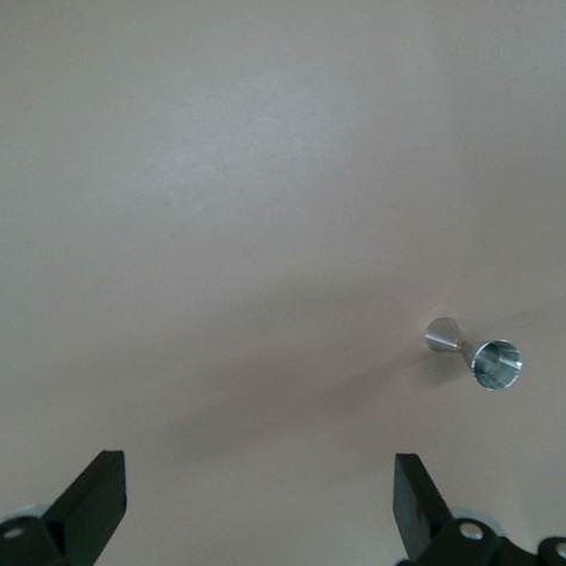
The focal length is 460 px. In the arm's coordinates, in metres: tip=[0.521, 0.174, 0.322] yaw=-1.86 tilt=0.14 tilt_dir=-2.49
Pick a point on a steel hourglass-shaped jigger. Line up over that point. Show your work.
Steel hourglass-shaped jigger: pixel (494, 360)
Where the gripper would land: (246, 293)
Offset right in the picture ≈ 0.231 m
Offset up in the picture ≈ -0.055 m
Picture right, in the arm's axes = (cos(yaw), sin(yaw)) = (cos(-1.86), sin(-1.86)) = (-0.285, -0.958)
Picture up, in the arm's axes = (-sin(yaw), cos(yaw)) = (0.958, -0.285)
Move = offset right · picture right + offset up · picture up = 0.231 · (-0.285, -0.958) + (-0.055) · (0.958, -0.285) = (-0.119, -0.206) m
New position = tip + move = (0.521, 0.174) + (-0.119, -0.206) = (0.402, -0.032) m
Length of the move = √((-0.119)² + (-0.206)²) = 0.238 m
Lined up already (within 0.02 m)? 0.238 ≥ 0.02, so no
